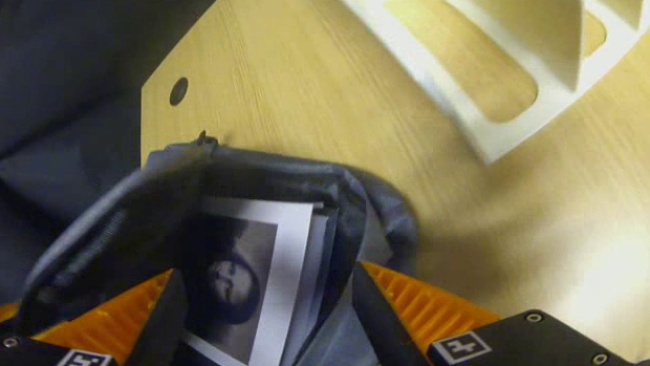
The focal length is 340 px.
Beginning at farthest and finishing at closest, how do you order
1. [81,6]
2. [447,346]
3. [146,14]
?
[146,14], [81,6], [447,346]

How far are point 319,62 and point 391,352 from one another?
1.048ft

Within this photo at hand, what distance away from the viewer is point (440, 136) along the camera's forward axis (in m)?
0.246

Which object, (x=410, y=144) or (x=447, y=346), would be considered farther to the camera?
(x=410, y=144)

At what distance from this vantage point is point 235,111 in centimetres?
41.0

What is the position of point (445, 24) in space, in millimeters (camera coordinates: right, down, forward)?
(112, -147, 246)

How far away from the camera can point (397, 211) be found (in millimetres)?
233

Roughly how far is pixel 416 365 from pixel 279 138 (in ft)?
1.001

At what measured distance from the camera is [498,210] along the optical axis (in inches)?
8.39

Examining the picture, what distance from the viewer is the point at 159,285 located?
4.82 inches

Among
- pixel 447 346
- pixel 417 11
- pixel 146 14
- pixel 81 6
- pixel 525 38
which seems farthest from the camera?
pixel 146 14

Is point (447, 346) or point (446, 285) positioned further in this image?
point (446, 285)

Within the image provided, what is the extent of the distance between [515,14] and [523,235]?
18.9 centimetres

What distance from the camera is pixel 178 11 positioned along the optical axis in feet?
1.577

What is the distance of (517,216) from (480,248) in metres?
0.035

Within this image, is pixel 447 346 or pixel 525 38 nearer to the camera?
pixel 447 346

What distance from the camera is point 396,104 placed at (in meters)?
0.274

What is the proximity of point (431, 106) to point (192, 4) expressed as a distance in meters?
0.488

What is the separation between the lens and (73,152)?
25.88 inches

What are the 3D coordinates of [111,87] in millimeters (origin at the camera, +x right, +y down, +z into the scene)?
(-451, -223, 575)

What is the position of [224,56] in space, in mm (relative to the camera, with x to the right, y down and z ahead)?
(-146, -216, 450)

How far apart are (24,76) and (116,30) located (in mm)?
228

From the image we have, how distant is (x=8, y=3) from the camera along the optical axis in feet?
0.868
